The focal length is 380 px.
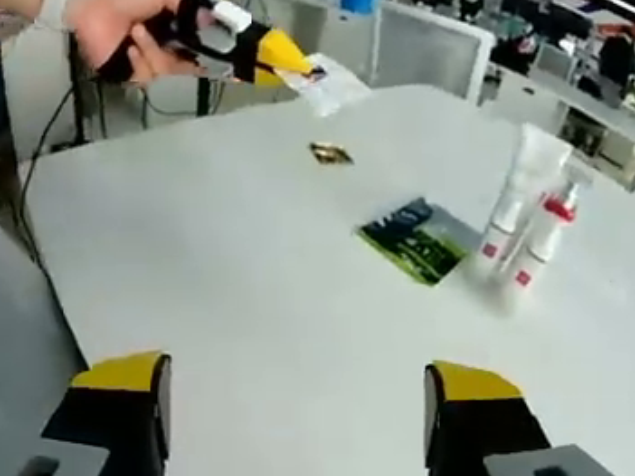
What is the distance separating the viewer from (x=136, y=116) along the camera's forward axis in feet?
6.47

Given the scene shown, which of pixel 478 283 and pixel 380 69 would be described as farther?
pixel 380 69

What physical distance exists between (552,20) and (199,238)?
5.12m

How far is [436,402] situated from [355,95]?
261mm

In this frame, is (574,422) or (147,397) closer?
(147,397)

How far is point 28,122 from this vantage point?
4.548ft

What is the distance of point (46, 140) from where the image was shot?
4.916 feet

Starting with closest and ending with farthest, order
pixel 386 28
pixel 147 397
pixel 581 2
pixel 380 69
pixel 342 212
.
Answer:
pixel 147 397 → pixel 342 212 → pixel 386 28 → pixel 380 69 → pixel 581 2

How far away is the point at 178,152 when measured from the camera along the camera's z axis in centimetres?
52.4

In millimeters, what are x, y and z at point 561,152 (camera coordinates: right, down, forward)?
(254, -78, 331)

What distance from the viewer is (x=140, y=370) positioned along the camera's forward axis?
9.5 cm

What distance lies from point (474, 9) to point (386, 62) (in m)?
4.30

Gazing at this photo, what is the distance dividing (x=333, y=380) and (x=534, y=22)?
5336mm

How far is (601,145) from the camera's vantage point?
10.710 ft

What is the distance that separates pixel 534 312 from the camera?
39.9cm

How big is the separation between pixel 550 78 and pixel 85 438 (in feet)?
11.74

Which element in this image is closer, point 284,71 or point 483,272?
point 284,71

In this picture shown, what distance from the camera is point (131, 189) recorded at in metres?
0.44

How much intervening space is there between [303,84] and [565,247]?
0.49 metres

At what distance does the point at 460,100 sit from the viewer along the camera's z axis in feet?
3.52

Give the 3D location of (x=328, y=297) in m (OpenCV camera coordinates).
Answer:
(0.011, 0.058, 0.369)

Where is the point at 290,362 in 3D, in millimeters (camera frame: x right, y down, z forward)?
(-21, 103, 304)

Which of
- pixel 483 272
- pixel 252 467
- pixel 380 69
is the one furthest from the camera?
pixel 380 69
